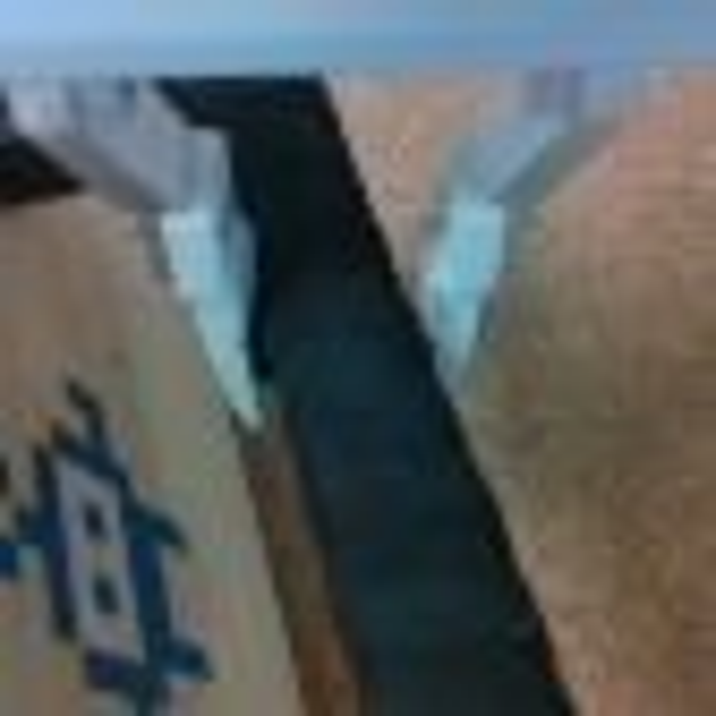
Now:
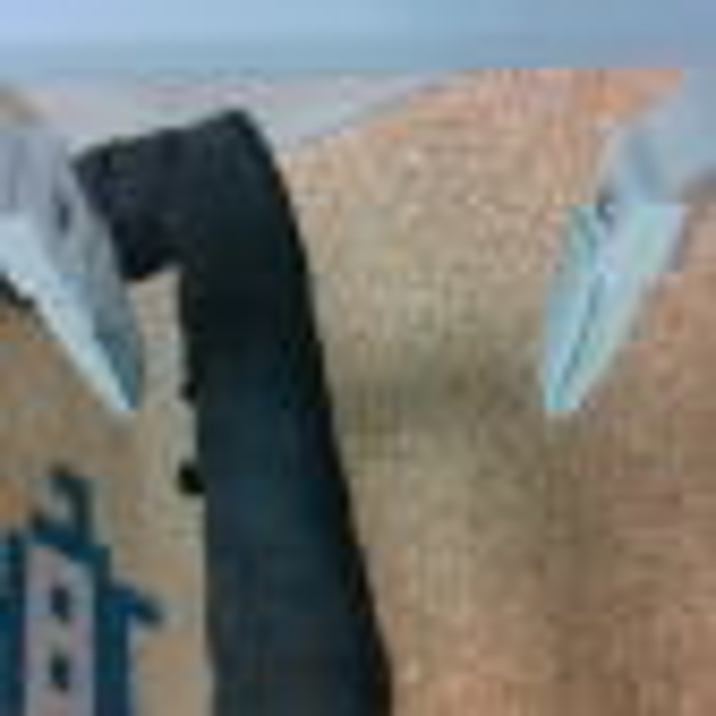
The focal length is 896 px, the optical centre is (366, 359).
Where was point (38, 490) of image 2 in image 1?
[58, 406]
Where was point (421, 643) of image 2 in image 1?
hidden
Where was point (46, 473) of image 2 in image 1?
[64, 388]
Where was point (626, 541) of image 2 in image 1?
[676, 449]
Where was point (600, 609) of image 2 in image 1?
[655, 522]
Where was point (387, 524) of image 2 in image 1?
hidden
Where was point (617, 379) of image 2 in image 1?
[649, 285]
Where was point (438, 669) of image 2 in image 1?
hidden
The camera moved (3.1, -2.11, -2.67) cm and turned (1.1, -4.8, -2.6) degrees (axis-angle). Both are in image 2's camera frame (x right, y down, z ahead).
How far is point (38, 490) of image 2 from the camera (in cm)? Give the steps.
Match in image 1: (58, 406)
Lens distortion: small
Corrected for the turn = (58, 406) rotated by (-1.1, 4.8, 2.6) degrees = (137, 410)
Shift in x = 137 − 38 = 99 px
Pixels from centre = 137 − 366 = -229 px
Depth = (focal length × move right − pixels from centre × move ahead) ÷ shift = (896 × 3.1 − (-229) × (-2.67)) ÷ 99 = (2777.6 − 611.43) ÷ 99 = 2166.17 ÷ 99 = 21.9 cm
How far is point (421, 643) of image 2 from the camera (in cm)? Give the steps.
Match in image 1: hidden, so can't triangulate
Estimated depth ≈ 29.9 cm
